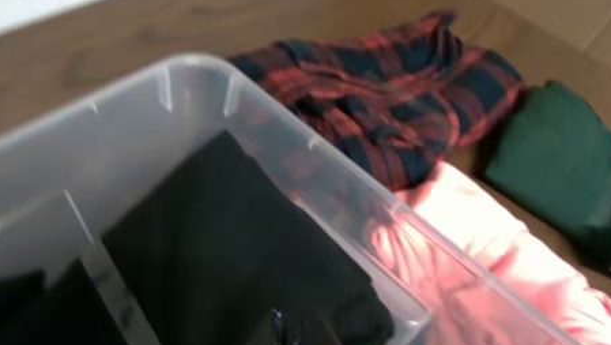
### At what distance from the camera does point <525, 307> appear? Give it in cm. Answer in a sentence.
It's about 18.5 cm away.

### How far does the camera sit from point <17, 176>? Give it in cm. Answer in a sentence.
It's about 18.5 cm away.

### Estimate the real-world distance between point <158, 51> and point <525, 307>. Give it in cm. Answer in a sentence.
It comes to 38.3 cm.

